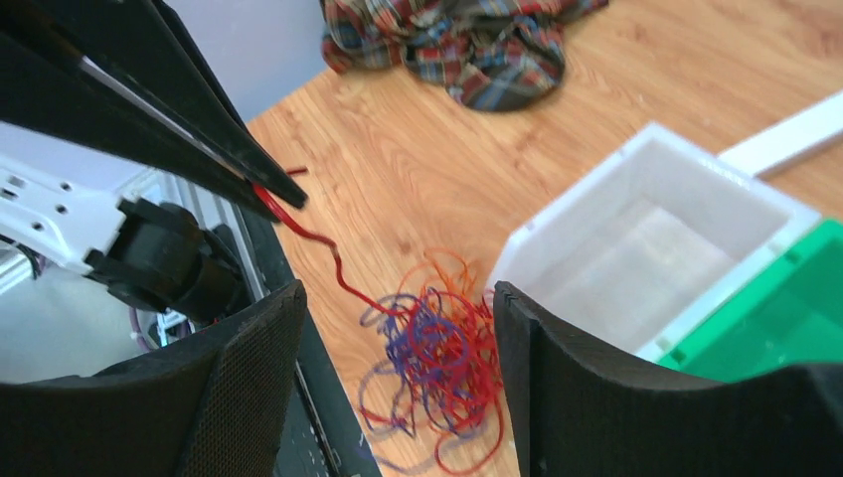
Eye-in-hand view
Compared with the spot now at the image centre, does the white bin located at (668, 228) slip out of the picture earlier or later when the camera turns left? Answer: Earlier
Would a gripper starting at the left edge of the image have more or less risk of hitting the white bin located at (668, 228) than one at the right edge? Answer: Less
